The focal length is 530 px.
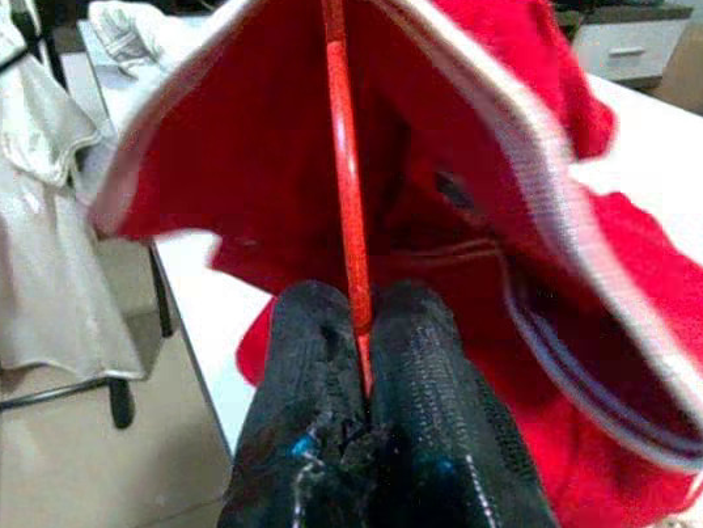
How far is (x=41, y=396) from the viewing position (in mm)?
1046

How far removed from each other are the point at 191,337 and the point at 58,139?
2.232 ft

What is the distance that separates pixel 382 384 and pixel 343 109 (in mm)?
53

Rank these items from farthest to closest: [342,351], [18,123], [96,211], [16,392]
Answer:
1. [16,392]
2. [18,123]
3. [96,211]
4. [342,351]

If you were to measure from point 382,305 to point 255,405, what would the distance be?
2.7cm

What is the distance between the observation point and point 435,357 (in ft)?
0.22

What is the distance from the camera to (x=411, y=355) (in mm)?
68

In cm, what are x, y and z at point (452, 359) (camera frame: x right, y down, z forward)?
(1.3, 1.2, 6.7)

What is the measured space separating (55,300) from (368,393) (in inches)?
41.45

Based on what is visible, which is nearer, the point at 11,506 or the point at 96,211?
the point at 96,211

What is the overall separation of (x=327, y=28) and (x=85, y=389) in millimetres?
1164

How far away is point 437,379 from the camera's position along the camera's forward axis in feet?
0.21

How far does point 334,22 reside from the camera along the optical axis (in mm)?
96

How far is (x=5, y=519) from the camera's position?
0.86m

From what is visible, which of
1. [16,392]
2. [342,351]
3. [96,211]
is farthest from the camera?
[16,392]

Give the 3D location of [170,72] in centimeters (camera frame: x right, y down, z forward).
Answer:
(-3.2, -3.4, 9.3)

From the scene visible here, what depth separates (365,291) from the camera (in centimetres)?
8.4

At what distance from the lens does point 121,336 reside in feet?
3.44

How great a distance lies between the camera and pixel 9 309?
0.99 metres

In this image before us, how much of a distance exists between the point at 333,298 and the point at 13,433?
1.16 metres

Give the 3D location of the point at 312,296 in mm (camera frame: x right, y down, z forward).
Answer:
(-6, 5, 81)

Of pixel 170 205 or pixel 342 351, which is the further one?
pixel 170 205

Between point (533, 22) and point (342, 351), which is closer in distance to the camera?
point (342, 351)
